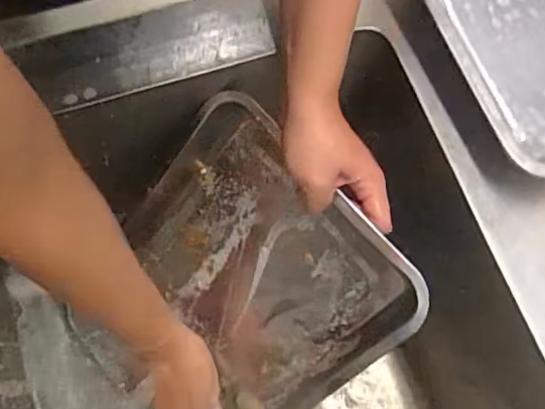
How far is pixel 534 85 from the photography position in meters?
0.525

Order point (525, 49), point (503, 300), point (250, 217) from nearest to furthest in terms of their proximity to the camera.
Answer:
1. point (503, 300)
2. point (525, 49)
3. point (250, 217)

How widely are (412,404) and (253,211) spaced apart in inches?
12.72

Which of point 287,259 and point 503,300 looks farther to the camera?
point 287,259

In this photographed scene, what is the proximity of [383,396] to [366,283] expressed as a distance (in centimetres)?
22.5

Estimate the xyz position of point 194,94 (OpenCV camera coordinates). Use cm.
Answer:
(-7.3, -10.3, 52.3)

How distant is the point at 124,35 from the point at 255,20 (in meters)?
0.119

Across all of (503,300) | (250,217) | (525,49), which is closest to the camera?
(503,300)

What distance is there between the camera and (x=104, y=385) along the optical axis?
0.659m

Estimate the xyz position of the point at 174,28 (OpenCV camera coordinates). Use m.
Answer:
(-0.089, -0.159, 0.504)

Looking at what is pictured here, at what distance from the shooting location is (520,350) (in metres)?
0.480

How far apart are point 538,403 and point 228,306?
0.320 meters

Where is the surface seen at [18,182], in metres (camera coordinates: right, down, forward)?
(-0.166, -0.014, 0.357)

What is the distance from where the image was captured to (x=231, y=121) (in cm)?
57.1

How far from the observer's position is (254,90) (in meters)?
0.554

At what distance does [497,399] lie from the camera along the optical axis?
56.6 centimetres

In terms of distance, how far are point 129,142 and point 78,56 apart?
0.090 meters

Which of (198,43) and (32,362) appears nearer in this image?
(198,43)

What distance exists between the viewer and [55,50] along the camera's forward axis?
47.8 centimetres

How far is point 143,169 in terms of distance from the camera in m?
0.569

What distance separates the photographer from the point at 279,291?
0.611 m

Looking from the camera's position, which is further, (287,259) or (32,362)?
(32,362)

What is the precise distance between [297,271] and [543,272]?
9.05 inches
